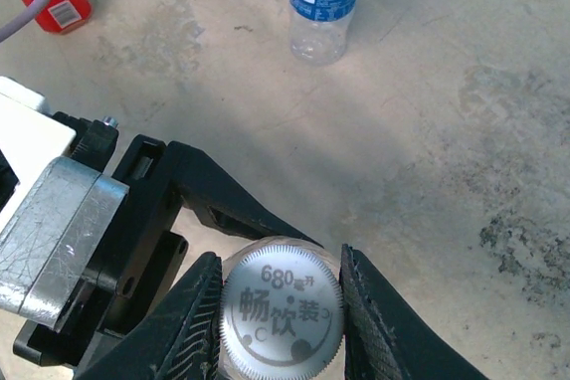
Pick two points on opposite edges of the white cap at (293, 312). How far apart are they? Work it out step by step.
Actual size ≈ 2.7 cm
Endpoints: (221, 312), (342, 312)
Size in pixels = 342 - 221 = 121 px
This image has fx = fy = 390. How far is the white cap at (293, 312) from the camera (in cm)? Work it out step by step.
Depth = focal length × actual size / size in pixels = 390 × 2.7 / 121 = 8.7 cm
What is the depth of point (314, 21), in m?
0.360
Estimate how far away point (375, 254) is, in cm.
34.2
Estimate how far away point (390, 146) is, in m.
0.384
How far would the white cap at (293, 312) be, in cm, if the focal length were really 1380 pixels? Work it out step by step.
Depth = focal length × actual size / size in pixels = 1380 × 2.7 / 121 = 30.8 cm
